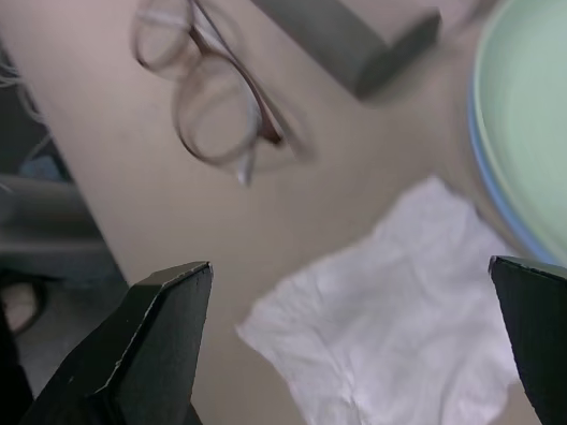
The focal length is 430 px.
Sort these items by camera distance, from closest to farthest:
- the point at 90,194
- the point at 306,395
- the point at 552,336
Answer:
the point at 552,336 → the point at 306,395 → the point at 90,194

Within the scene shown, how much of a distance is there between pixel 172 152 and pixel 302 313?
0.102m

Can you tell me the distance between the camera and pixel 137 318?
7.0cm

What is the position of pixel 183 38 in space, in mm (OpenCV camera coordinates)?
(-55, -96, 236)

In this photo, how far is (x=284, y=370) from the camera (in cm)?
17.1

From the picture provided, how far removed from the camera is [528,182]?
0.618 feet

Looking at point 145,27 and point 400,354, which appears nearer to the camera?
point 400,354

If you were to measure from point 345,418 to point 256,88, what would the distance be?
0.161 m

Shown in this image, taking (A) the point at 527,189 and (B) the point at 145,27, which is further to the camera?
(B) the point at 145,27

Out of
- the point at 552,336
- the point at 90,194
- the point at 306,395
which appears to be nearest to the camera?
the point at 552,336

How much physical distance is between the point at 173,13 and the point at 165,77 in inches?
1.69

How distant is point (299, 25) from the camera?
0.221 m

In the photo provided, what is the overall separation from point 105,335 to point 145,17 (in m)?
0.225

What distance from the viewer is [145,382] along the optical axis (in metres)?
0.066

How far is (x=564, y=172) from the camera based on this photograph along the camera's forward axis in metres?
0.188

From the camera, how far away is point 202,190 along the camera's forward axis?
20.3 centimetres

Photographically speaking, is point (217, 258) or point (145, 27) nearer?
point (217, 258)

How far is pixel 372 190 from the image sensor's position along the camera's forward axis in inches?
7.71

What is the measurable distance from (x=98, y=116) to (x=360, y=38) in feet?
0.463

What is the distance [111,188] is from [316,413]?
14.0 cm

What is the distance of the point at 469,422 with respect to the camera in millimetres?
159

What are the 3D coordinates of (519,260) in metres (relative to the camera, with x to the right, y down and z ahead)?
(0.055, 0.011, 0.095)

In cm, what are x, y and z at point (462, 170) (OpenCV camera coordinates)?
(8.4, -2.0, 19.5)
